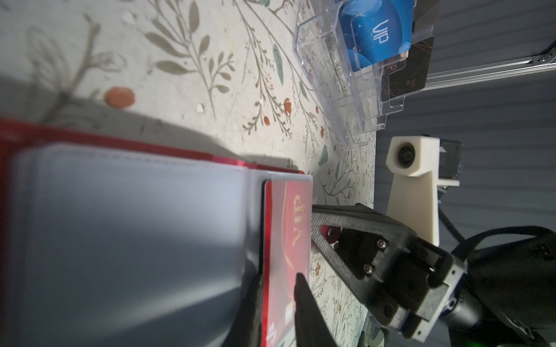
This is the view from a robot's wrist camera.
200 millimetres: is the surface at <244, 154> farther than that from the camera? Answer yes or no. No
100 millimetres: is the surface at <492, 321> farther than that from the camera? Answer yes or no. Yes
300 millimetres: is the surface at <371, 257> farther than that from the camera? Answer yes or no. No
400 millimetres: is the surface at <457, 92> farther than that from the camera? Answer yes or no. Yes
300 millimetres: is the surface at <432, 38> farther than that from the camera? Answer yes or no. No
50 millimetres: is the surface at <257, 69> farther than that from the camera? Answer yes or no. Yes
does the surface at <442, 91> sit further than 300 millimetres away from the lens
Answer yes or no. Yes
